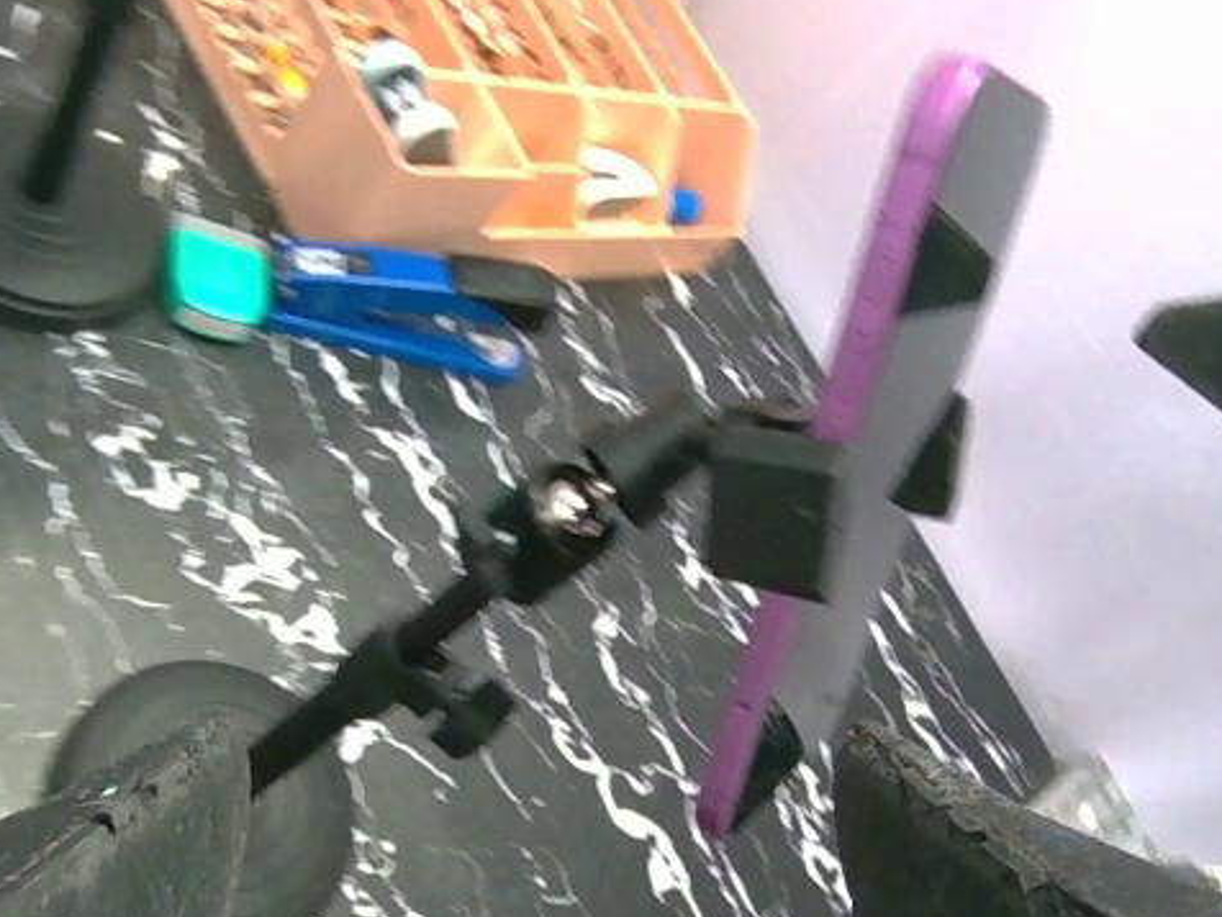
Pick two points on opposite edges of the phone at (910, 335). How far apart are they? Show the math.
Real span ≈ 13.7 cm
Opposite edges: (774, 789), (991, 69)
Apparent span = √((991 − 774)² + (789 − 69)²) = 752 px
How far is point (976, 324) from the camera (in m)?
0.221
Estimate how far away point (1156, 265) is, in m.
0.687
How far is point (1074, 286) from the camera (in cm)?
72.2
